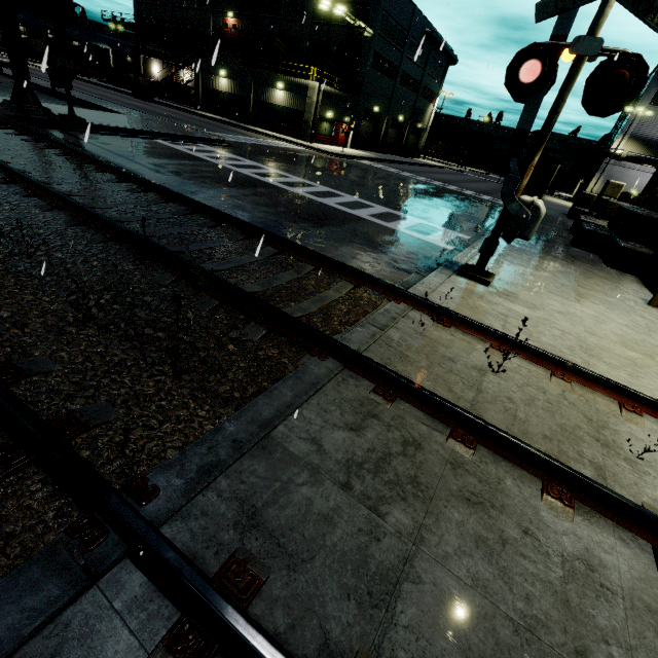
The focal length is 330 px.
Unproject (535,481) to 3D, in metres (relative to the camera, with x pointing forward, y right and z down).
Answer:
(2.75, 1.72, 1.28)

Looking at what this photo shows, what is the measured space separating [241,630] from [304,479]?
94 cm

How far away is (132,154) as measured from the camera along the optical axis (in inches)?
452

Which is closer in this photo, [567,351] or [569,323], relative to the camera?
[567,351]

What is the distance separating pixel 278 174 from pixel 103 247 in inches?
444

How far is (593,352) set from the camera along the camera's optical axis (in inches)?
204

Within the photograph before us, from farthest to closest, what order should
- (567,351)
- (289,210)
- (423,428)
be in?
(289,210)
(567,351)
(423,428)

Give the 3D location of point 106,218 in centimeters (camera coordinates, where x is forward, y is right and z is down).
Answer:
(511, -346, -172)

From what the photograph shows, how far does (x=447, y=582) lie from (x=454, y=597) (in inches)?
3.0

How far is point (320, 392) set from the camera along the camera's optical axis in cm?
311

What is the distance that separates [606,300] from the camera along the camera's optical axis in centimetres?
777

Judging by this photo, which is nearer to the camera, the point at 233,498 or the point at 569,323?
the point at 233,498

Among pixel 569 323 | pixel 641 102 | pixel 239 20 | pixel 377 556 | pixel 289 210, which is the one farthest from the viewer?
pixel 239 20

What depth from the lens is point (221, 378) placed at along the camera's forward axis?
3.17 m

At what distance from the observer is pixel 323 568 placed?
6.21 ft

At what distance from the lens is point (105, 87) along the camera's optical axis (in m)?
40.6

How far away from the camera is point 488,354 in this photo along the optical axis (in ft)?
14.5

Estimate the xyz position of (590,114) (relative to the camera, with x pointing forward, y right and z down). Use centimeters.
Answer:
(550, 437, -358)

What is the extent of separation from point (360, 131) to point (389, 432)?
4472 cm

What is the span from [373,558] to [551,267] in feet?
33.2

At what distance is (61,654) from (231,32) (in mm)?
57064

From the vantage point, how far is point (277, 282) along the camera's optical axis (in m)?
5.02
